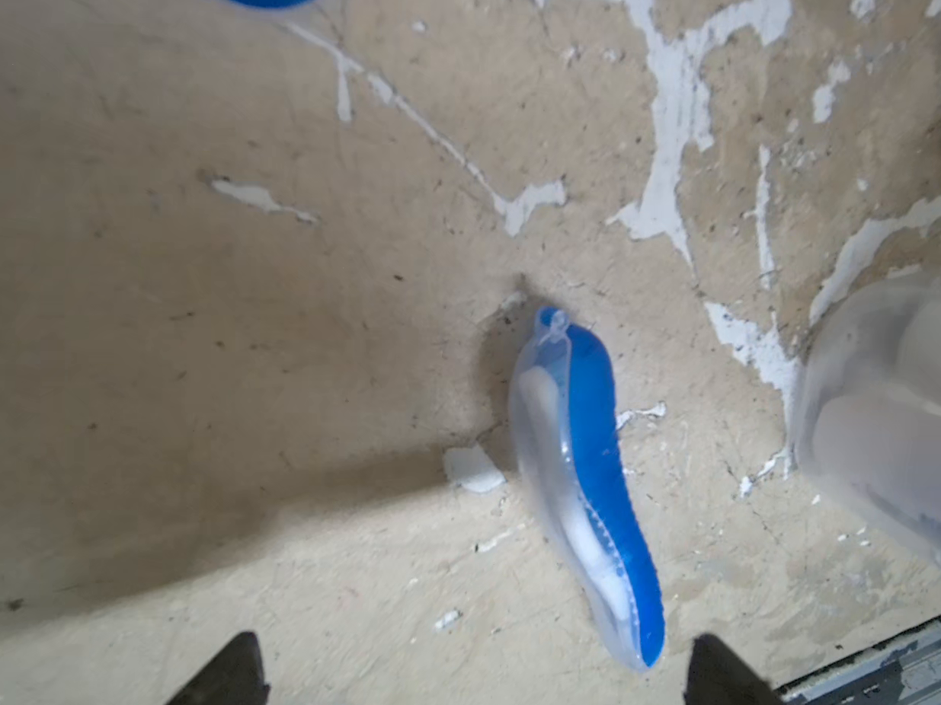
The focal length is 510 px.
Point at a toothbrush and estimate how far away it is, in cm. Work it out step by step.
Location: (588, 496)
Edge pixels: (536, 500), (625, 481)
Size in the image = sqrt((625 - 536)^2 + (500 - 481)^2) = 91 px
Actual size ≈ 2.2 cm
Distance = focal length * actual size / size in the image = 510 * 2.2 / 91 = 12.3 cm
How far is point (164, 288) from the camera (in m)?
0.092
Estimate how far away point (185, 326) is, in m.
0.095
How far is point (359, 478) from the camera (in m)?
0.117
